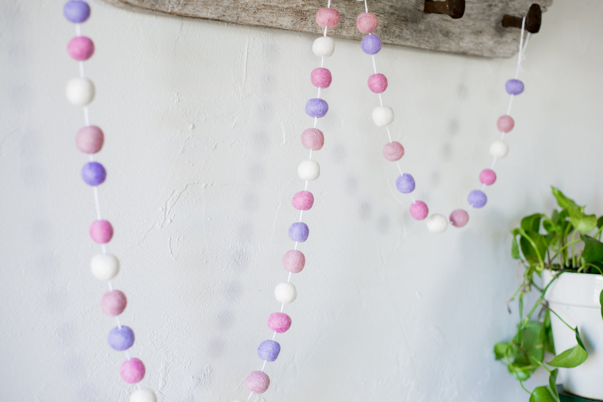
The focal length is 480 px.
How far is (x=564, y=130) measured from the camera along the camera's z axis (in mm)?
959

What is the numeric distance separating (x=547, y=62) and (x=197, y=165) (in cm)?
72

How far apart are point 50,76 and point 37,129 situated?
2.3 inches

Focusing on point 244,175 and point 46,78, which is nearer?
point 46,78

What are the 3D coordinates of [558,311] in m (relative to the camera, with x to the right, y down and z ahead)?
(0.43, 0.18, 0.80)

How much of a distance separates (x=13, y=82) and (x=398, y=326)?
0.62 m

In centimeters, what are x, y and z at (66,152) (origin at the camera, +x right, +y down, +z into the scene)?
(-26, -5, 53)

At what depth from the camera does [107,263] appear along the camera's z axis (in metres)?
0.48

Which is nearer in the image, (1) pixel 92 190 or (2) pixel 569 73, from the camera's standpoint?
(1) pixel 92 190

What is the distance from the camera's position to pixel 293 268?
0.59 meters

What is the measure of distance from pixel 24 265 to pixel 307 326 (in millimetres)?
374

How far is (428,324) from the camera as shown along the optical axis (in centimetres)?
81

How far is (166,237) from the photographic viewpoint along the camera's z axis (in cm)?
59

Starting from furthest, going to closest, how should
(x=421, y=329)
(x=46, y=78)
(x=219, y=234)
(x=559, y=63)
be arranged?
(x=559, y=63) > (x=421, y=329) > (x=219, y=234) > (x=46, y=78)

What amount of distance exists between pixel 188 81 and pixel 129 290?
0.27 m

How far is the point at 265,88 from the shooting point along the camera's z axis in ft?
2.11

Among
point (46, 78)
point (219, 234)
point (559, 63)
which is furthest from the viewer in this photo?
point (559, 63)

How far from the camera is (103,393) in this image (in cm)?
57

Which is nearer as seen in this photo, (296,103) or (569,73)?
(296,103)

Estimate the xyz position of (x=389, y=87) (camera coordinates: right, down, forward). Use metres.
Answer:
(0.14, -0.18, 0.75)

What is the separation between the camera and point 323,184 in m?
0.70

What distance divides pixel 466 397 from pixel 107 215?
68 cm

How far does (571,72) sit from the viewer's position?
3.15 ft
